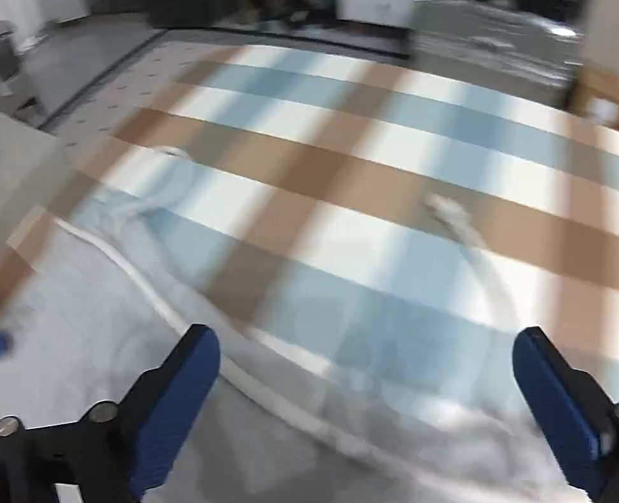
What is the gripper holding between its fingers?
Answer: The gripper is open and isn't holding anything between its fingers.
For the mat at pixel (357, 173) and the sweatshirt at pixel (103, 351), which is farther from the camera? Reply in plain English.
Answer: The more distant is the mat.
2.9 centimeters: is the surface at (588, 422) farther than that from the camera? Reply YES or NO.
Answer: YES
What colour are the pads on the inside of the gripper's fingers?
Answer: The pads on the gripper's fingers are blue.
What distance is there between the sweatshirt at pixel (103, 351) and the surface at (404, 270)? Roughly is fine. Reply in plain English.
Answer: It comes to 24 centimeters.
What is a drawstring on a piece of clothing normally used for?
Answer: Tightening or tying the garment.
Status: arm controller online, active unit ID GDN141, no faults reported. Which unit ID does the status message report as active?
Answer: GDN141
